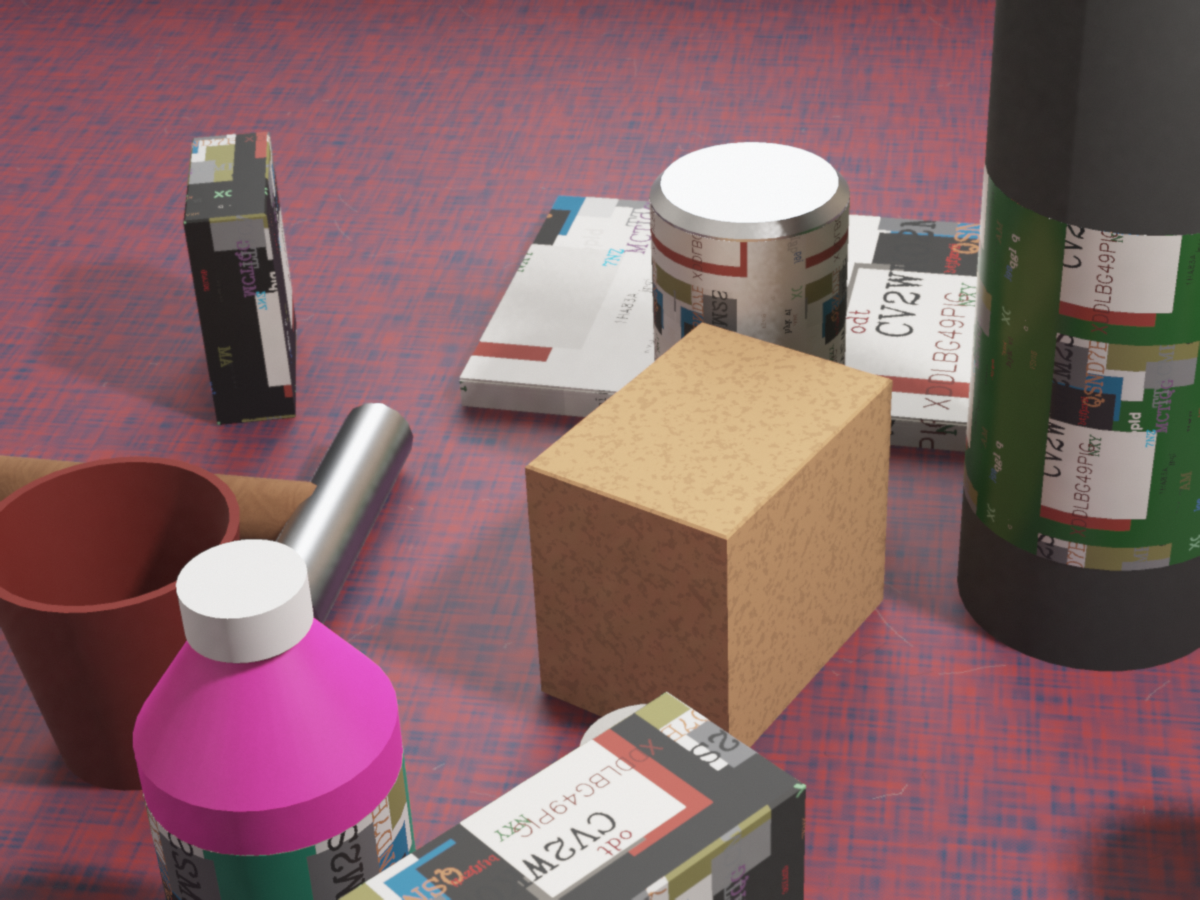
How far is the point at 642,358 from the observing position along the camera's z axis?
80.8cm

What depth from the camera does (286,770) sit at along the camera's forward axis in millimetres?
482

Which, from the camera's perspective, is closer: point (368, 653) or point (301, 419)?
point (368, 653)

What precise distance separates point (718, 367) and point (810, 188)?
71 mm

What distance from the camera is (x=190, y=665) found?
0.49 meters

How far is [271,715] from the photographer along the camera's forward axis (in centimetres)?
48.2

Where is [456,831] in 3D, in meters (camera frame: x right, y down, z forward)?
(-0.025, 0.067, 0.364)

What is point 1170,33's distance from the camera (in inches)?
21.36

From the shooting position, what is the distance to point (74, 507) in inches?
25.36

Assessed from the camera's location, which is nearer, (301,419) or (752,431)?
(752,431)

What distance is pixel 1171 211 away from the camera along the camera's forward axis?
571 millimetres

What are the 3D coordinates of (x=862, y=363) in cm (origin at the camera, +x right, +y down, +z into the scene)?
(10.0, -3.3, 79.8)

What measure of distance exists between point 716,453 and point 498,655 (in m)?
0.11

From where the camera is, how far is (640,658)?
2.058ft

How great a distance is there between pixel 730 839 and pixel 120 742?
0.31 meters

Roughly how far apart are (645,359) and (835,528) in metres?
0.18

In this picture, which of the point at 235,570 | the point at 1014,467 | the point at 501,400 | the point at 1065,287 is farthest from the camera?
the point at 501,400
